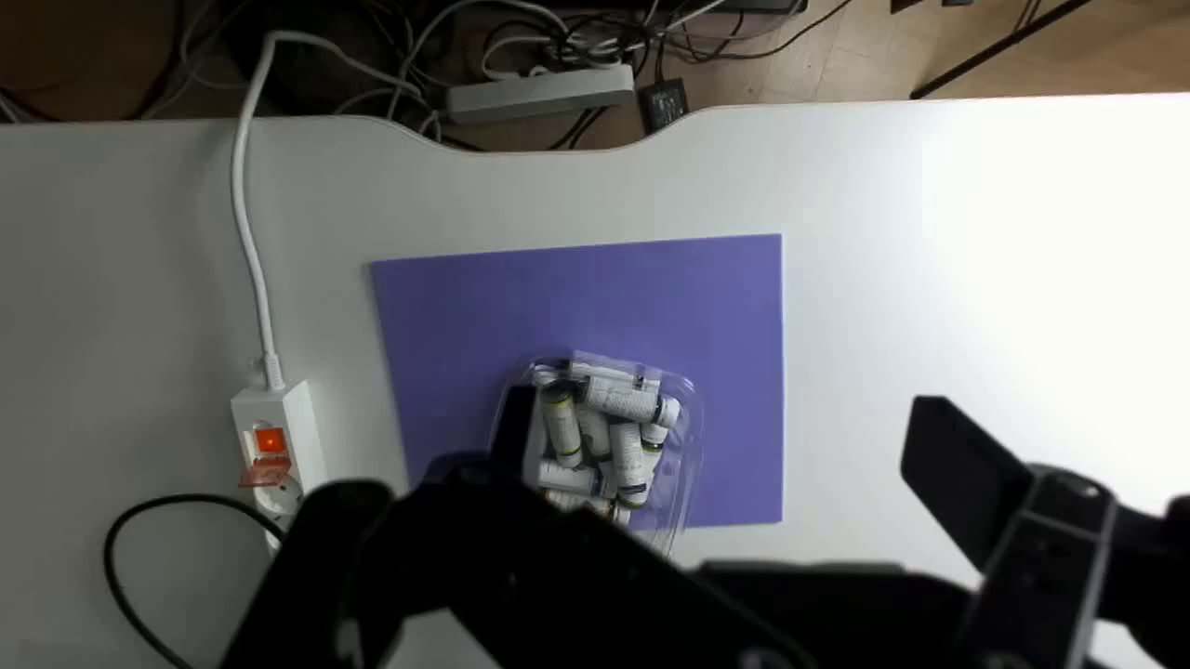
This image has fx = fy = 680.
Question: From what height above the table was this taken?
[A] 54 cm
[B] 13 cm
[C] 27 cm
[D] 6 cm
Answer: A

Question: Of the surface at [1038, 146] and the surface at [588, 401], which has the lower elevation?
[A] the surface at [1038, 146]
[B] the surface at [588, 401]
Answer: A

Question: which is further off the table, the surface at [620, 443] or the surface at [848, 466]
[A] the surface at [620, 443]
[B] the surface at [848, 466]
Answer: A

